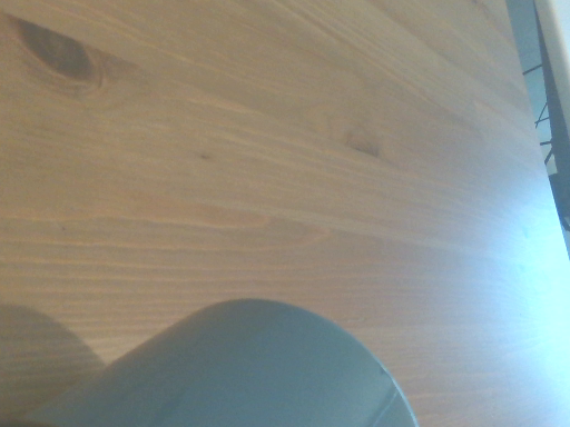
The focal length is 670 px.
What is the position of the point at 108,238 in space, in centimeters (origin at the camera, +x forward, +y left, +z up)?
(20.6, 5.3, -0.8)

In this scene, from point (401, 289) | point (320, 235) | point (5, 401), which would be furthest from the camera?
point (401, 289)

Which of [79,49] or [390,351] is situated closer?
[79,49]

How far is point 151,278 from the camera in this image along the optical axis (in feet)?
0.707

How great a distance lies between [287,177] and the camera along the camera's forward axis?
0.297 metres

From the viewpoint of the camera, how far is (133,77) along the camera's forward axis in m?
0.236

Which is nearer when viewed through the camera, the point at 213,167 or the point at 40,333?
the point at 40,333

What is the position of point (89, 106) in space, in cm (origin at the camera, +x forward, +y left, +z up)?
(21.6, 6.1, 3.4)

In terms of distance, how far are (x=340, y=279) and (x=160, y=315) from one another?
0.377ft

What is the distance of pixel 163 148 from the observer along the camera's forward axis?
0.778 feet

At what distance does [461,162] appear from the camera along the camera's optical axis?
1.612 feet

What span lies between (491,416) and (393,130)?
186mm

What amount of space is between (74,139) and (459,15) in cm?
45.7

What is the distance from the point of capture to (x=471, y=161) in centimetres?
50.8

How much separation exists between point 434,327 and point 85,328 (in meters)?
0.237

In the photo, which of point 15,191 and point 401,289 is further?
point 401,289

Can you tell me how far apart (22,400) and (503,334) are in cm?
37.1

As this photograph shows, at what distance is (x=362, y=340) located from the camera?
0.310 meters

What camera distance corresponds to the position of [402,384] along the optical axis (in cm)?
32.8

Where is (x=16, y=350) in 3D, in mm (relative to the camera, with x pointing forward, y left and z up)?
(172, 68, -35)

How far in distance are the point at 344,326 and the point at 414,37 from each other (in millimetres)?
258

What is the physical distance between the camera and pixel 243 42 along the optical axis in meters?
0.298

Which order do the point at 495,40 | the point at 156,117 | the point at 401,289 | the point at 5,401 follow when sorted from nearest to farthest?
1. the point at 5,401
2. the point at 156,117
3. the point at 401,289
4. the point at 495,40
